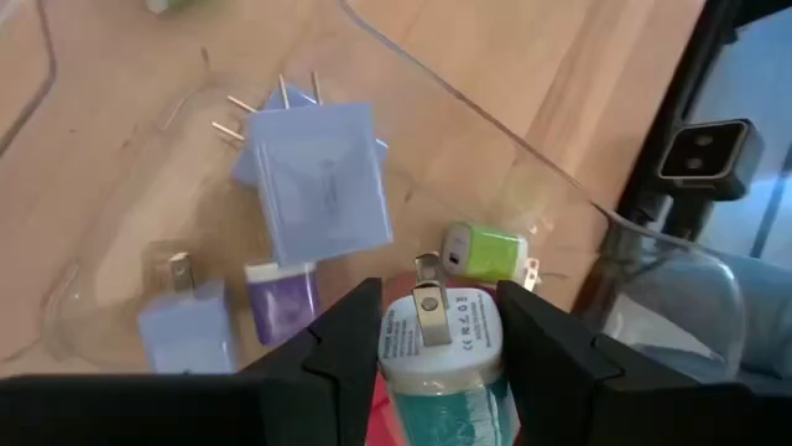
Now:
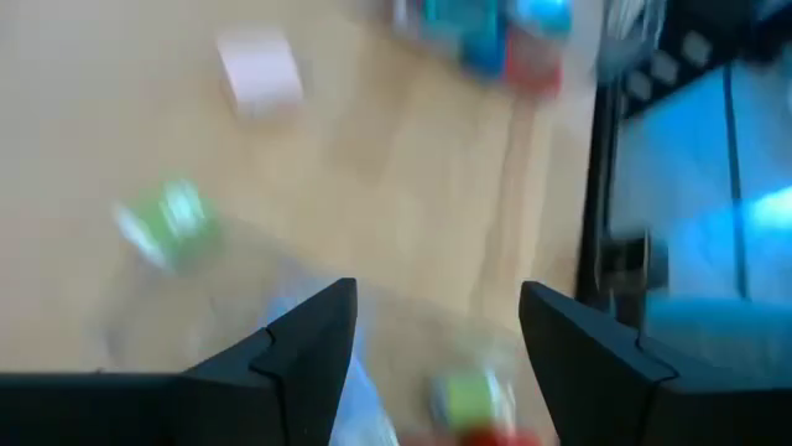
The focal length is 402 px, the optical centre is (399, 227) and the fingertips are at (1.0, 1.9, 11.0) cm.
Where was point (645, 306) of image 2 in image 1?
[709, 214]
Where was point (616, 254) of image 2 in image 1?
[692, 152]
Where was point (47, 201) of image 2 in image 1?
out of view
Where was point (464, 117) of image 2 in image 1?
out of view
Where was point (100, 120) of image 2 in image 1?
out of view
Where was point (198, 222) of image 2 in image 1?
out of view
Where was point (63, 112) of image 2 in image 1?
out of view
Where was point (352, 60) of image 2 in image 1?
out of view
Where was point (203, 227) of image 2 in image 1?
out of view
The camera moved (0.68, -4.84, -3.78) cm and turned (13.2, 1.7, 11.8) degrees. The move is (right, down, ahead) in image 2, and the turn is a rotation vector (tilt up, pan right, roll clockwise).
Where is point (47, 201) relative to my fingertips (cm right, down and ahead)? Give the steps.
Match in image 1: out of view, so can't triangulate
Depth by eye: about 21.1 cm
Right of the camera: about -18.7 cm
Down from the camera: about -1.4 cm
From the fingertips = (right, down, depth) - fingertips = (-18.7, -1.4, 21.1) - (1.0, 1.9, 11.0) = (-19.7, -3.3, 10.1) cm
Between the fingers? no
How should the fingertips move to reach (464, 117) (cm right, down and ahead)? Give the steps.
Match in image 1: out of view, so can't triangulate
Depth by eye: about 33.9 cm
Right of the camera = (x - centre x) * depth / focal length = (464 - 399) * 33.9 / 402 = 5.5 cm
Down from the camera = (y - centre y) * depth / focal length = (117 - 227) * 33.9 / 402 = -9.3 cm
From the fingertips = (right, down, depth) - fingertips = (5.5, -9.3, 33.9) - (1.0, 1.9, 11.0) = (4.5, -11.2, 22.9) cm
Between the fingers? no
